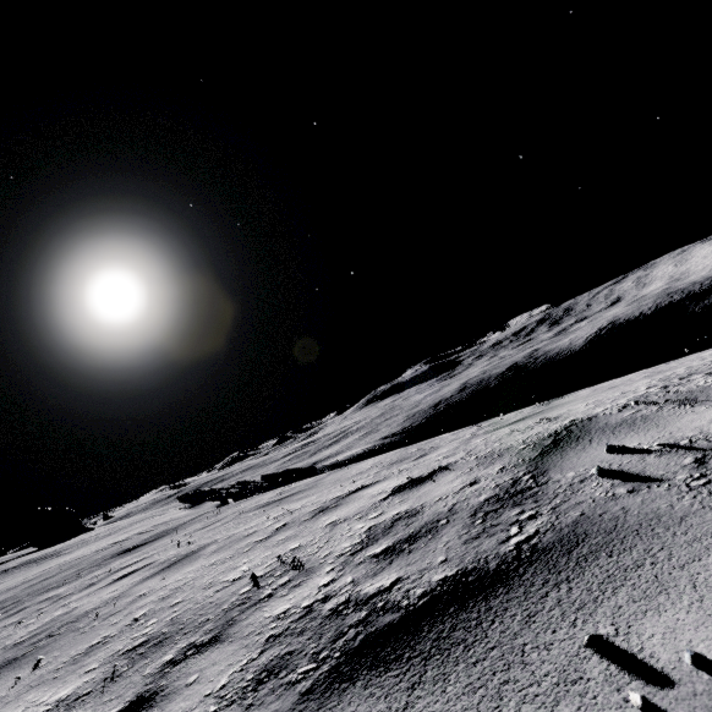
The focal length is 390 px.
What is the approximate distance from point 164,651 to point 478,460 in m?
2.31

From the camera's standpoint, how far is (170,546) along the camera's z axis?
237 inches

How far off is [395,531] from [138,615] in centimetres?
210

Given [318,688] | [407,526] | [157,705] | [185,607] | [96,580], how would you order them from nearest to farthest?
1. [318,688]
2. [157,705]
3. [407,526]
4. [185,607]
5. [96,580]

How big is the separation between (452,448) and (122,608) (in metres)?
3.60

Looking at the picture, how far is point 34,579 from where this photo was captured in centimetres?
1166

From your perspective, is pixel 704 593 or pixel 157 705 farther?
pixel 157 705

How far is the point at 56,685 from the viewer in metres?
2.14

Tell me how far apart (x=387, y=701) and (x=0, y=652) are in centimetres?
466

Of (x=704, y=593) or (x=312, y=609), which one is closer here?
(x=704, y=593)

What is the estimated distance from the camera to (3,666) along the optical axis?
120 inches

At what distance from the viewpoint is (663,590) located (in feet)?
3.19

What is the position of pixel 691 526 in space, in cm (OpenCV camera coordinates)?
(101, 52, 117)

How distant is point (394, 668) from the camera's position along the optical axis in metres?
1.11

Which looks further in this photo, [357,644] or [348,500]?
[348,500]

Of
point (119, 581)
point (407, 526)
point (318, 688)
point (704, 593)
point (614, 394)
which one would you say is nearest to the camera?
point (704, 593)

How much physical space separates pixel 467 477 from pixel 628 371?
82.9 metres

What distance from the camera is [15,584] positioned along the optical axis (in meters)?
13.6

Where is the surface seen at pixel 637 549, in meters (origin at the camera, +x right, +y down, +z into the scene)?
(0.85, 0.59, 1.17)

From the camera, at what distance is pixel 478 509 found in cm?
204

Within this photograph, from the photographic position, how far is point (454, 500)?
2.34 meters

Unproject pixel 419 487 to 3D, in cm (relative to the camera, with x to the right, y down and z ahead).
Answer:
(49, 103, 299)

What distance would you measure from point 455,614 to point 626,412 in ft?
6.76
